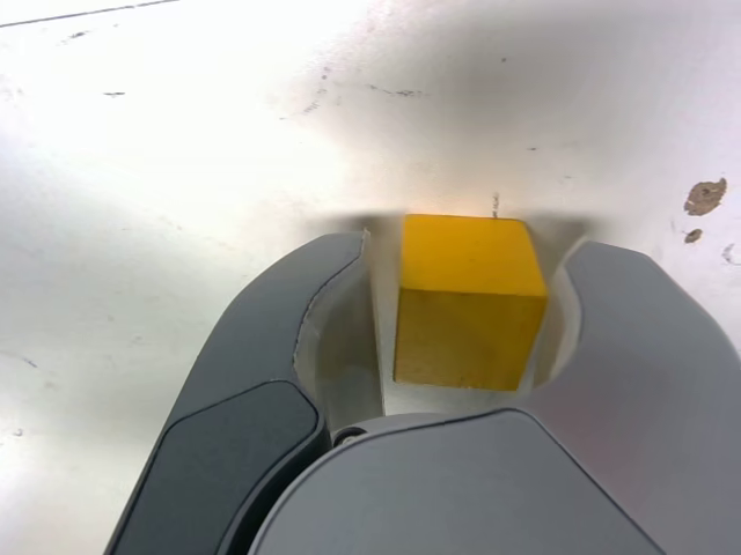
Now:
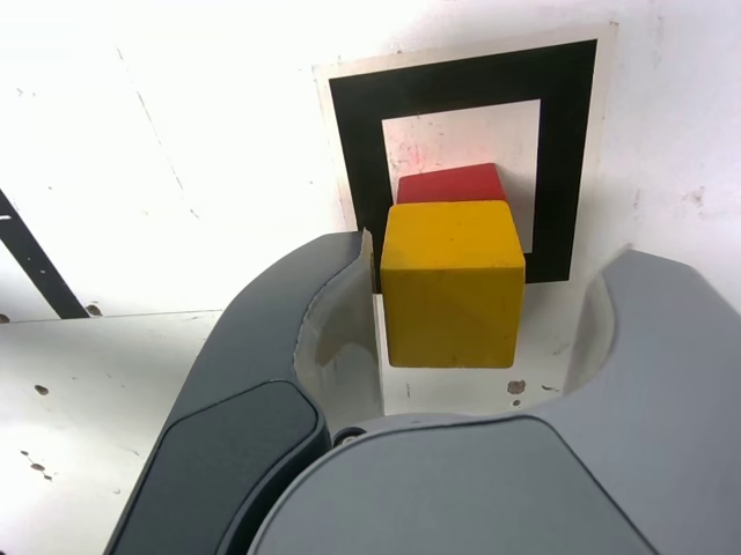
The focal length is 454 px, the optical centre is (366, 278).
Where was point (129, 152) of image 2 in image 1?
out of view
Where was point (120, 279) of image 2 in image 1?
out of view
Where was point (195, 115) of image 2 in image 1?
out of view
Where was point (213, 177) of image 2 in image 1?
out of view
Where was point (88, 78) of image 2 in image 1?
out of view
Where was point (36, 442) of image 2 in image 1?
out of view
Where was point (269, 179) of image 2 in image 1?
out of view
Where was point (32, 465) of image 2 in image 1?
out of view
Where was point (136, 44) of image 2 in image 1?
out of view
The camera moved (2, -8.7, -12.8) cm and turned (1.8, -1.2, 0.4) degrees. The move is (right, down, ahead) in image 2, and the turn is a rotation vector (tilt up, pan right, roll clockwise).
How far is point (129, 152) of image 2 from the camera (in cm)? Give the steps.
In image 1: out of view, so can't triangulate
Depth by eye ≈ 20.0 cm
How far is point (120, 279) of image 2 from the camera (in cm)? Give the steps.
In image 1: out of view, so can't triangulate
Depth by eye ≈ 24.5 cm
